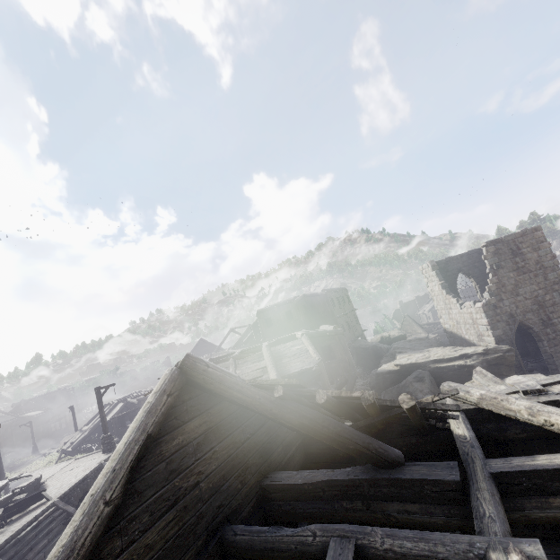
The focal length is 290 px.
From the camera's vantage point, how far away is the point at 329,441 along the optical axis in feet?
18.1

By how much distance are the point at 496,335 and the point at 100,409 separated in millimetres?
28876

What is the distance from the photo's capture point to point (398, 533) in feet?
13.0

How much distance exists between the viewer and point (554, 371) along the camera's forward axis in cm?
1875

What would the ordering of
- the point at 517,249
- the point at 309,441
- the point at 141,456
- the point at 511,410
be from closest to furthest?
the point at 141,456
the point at 511,410
the point at 309,441
the point at 517,249

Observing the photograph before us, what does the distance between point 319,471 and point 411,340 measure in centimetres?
2258

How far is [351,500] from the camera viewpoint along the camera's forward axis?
18.3 ft

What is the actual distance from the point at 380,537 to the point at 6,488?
25095 millimetres

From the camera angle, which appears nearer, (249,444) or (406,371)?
(249,444)

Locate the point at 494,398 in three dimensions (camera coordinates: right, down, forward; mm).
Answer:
(4731, 2628, 6383)

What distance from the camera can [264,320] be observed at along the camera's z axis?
28618 millimetres

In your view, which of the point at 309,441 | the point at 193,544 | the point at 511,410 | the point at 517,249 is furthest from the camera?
the point at 517,249

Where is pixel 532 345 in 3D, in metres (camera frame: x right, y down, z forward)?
(20.11, 5.25, 23.04)

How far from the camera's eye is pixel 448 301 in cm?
2314

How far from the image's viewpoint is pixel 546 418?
528 cm

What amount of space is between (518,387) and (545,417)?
91.0 inches

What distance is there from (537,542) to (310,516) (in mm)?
3915

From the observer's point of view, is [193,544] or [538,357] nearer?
[193,544]

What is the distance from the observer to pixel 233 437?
6294 mm

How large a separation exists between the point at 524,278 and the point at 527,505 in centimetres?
2011

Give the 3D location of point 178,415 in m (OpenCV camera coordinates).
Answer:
(-1.89, 2.54, 5.30)

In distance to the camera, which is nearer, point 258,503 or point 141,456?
point 141,456

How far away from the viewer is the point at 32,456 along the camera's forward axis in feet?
128
